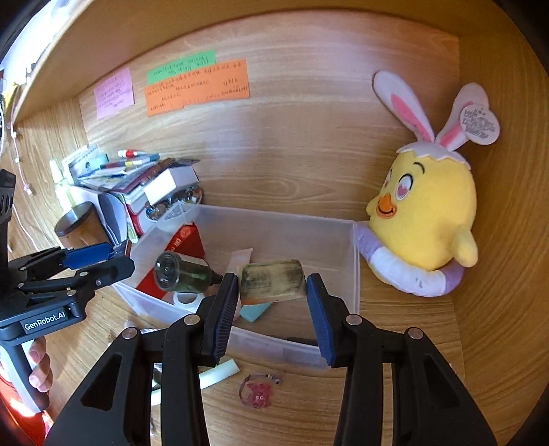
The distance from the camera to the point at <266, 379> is 7 inches.
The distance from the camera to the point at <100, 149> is 15 inches.
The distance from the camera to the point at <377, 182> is 12 inches.
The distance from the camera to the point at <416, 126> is 8 inches.
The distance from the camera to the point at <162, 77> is 10 inches.
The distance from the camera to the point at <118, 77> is 10 inches.
